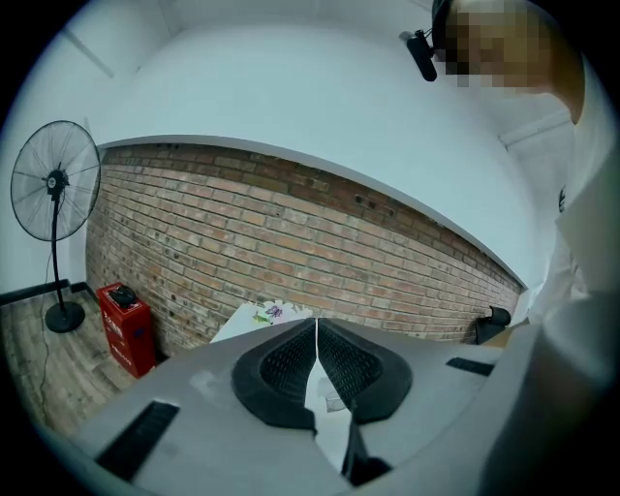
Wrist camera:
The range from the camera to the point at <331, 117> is 19.4 inches.
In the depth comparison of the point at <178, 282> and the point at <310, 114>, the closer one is the point at <310, 114>.
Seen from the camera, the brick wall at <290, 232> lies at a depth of 25.3 inches.
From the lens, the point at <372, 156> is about 20.3 inches away.
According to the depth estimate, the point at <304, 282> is 25.9 inches from the camera.
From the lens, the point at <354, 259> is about 26.5 inches away.
